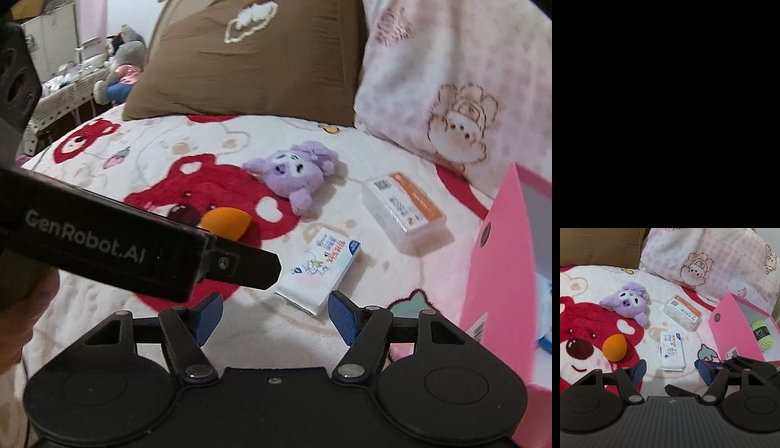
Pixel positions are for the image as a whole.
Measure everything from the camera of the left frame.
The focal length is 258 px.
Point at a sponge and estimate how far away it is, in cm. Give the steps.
Pixel: (226, 222)
Endpoints: (204, 214), (247, 228)
Size in pixels = sqrt((247 - 204)**2 + (228 - 214)**2) = 45 px
Physical size ~ 4.6 cm
Distance from the camera = focal length * physical size / size in pixels = 258 * 4.6 / 45 = 26.4 cm
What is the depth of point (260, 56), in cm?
38.4
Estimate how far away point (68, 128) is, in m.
0.88
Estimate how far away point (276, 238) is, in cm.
26.4
